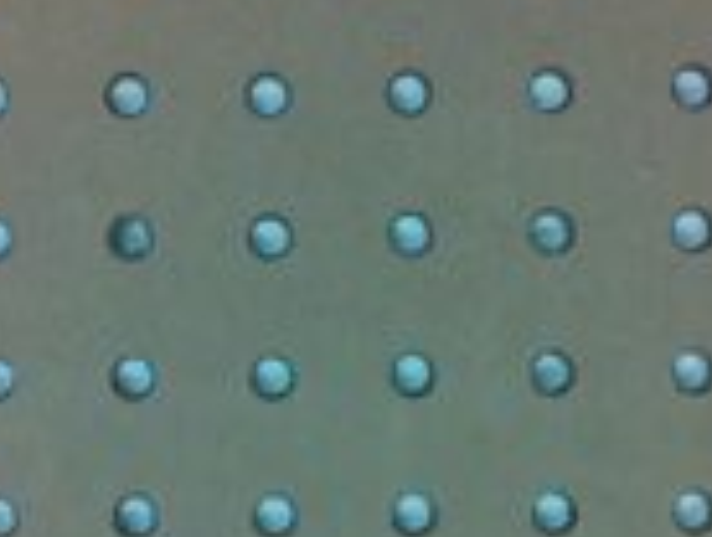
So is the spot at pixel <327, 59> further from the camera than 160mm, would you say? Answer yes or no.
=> Yes.
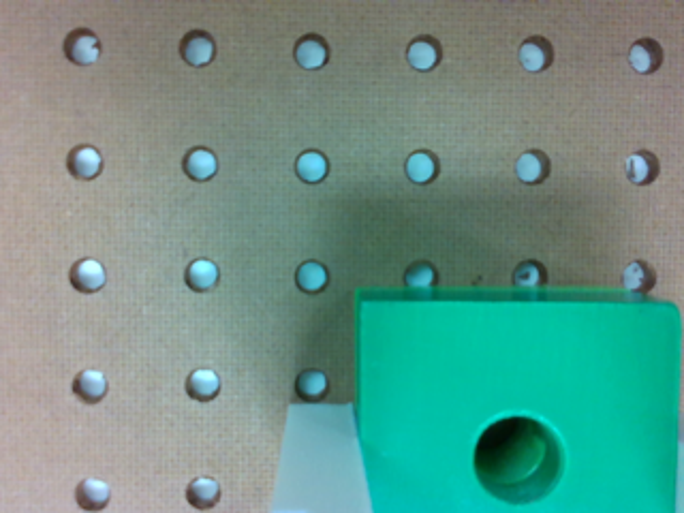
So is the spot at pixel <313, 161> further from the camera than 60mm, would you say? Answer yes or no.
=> Yes.
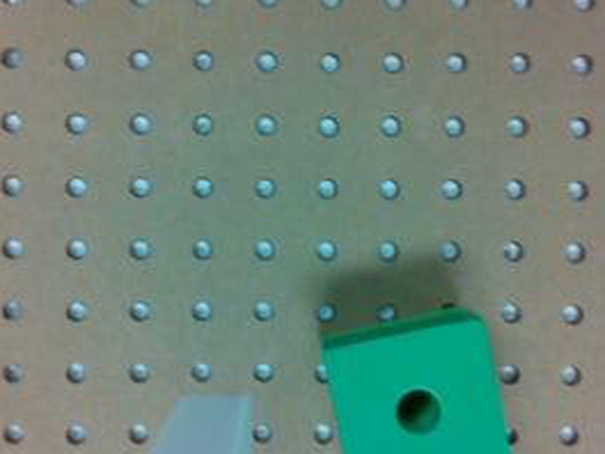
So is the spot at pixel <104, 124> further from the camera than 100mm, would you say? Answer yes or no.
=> Yes.
